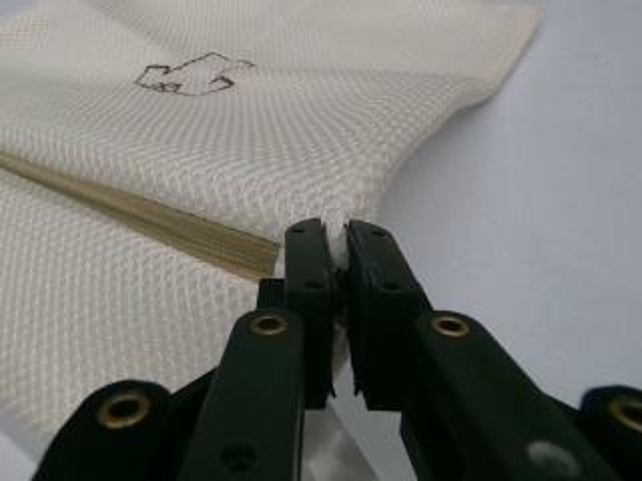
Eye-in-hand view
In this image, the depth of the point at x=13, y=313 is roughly 16.1 cm.
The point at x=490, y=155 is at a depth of 22.0 cm.
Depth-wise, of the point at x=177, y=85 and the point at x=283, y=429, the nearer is the point at x=283, y=429.
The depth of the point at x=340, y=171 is 14.1 cm.
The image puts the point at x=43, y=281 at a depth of 16.5 cm.
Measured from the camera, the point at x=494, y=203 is 20.2 cm away.
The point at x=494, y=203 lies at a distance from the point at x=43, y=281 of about 19.4 cm.
